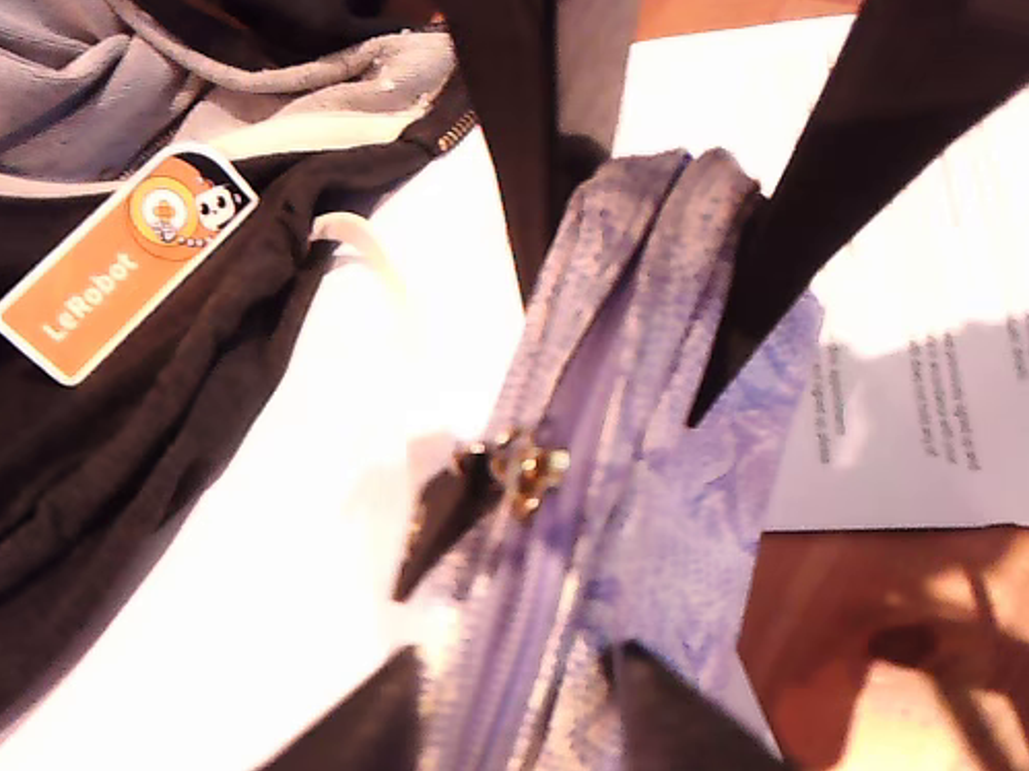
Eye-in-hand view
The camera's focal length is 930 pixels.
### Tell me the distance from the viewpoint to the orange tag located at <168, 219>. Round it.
It's about 13 in away.

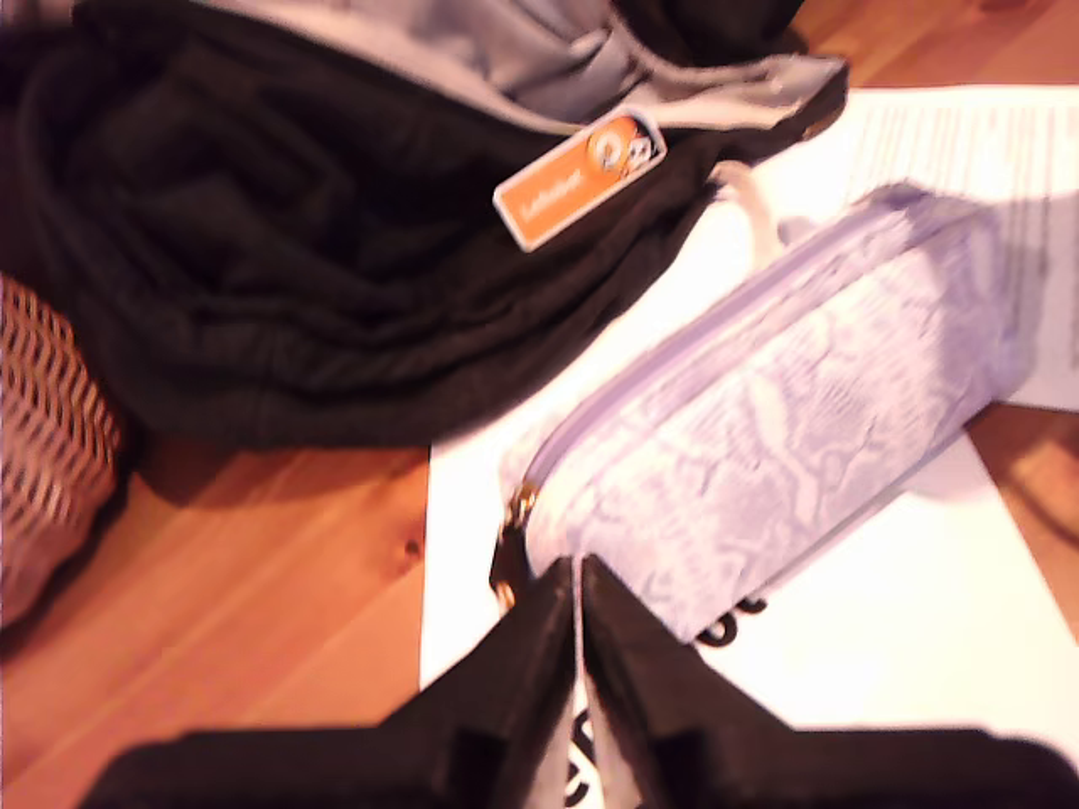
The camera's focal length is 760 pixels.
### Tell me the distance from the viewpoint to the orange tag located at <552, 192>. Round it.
It's about 16 in away.

